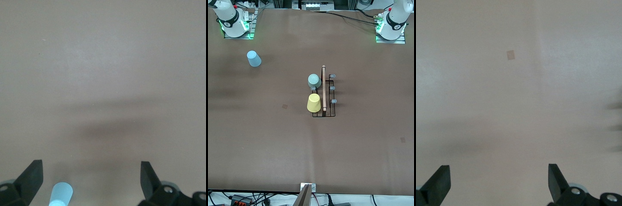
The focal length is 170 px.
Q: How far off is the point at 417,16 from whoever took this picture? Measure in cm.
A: 52.4cm.
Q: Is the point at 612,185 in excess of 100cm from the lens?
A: Nope.
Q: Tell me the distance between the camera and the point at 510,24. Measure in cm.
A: 53.7cm.
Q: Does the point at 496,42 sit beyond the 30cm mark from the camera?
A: Yep.
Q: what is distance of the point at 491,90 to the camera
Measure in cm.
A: 55.7cm.
